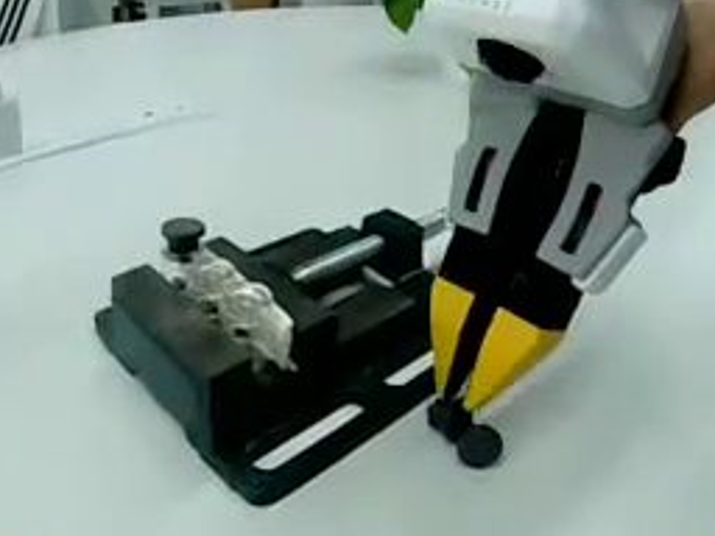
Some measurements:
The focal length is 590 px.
The distance between the camera and the spot at x=18, y=1 comes out to 904 mm.
Seen from the camera, the spot at x=347, y=60 lies at a depth of 834 mm.
Of the spot at x=266, y=353 and the spot at x=559, y=406, the one farther from the camera is the spot at x=559, y=406.
How much farther the spot at x=378, y=171 is than the spot at x=180, y=291 from the camera: 240 mm.
